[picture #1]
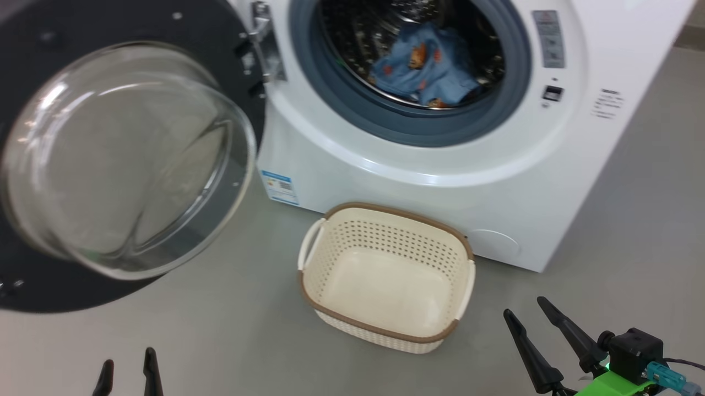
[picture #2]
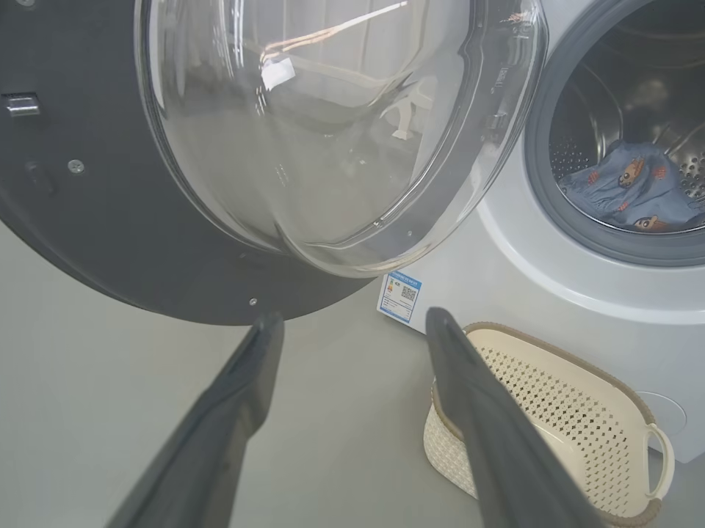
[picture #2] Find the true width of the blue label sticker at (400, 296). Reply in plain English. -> A grasp on the blue label sticker at (400, 296) requires a jaw opening of about 6.8 cm.
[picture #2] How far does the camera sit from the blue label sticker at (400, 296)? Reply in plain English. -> The distance between the camera and the blue label sticker at (400, 296) comes out to 65.6 cm.
